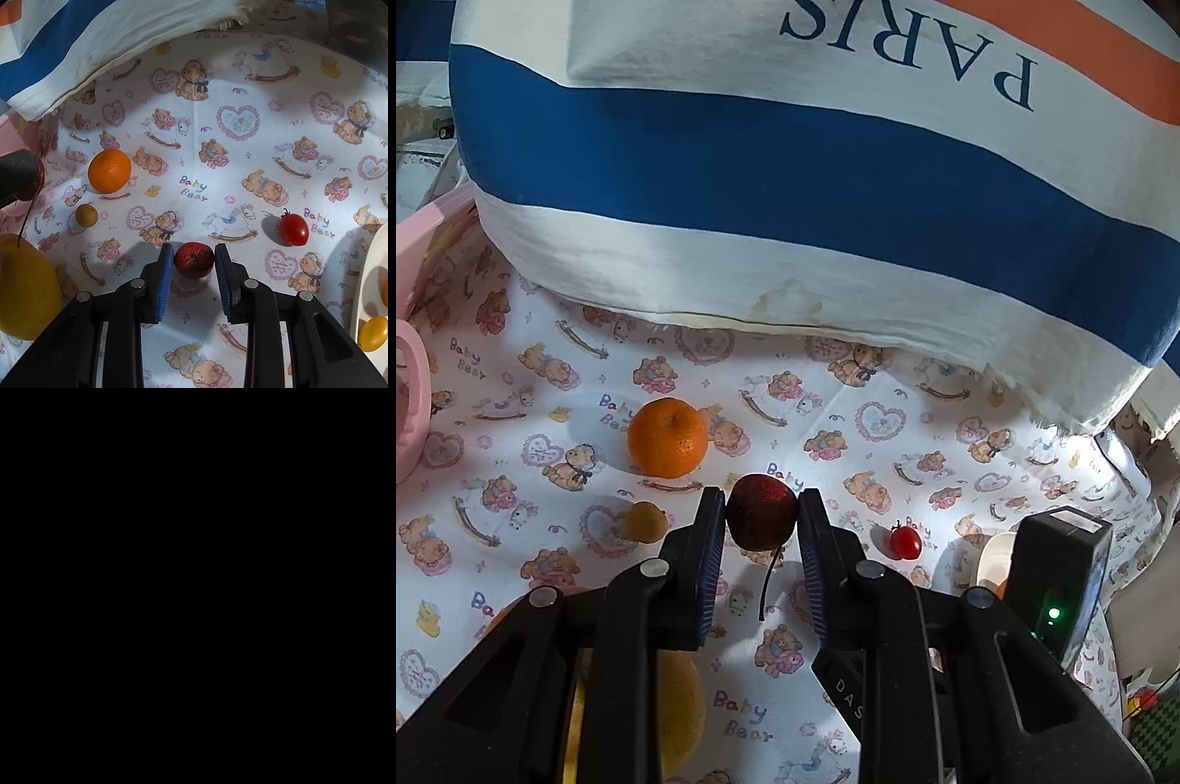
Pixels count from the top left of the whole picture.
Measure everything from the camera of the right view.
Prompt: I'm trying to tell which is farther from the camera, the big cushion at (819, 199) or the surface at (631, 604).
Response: The big cushion at (819, 199)

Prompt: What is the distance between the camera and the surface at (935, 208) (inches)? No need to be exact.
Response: 5 inches

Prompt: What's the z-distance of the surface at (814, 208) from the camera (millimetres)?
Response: 138 millimetres

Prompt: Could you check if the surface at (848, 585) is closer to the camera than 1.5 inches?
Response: No

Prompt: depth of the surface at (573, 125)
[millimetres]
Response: 103 millimetres

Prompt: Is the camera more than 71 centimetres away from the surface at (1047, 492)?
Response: No

